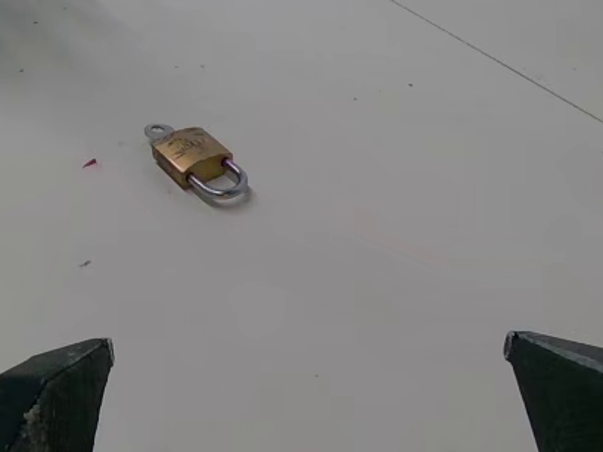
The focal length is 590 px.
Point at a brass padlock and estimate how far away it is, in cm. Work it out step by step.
Location: (189, 153)
Endpoints: (176, 183), (214, 139)
Size in pixels = √((214 - 176)² + (183 - 139)²) = 58 px
Real size ≈ 2.2 cm
Distance = focal length × real size / size in pixels = 590 × 2.2 / 58 = 22.4 cm
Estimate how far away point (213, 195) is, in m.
0.21
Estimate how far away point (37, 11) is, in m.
0.30
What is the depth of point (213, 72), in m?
0.27
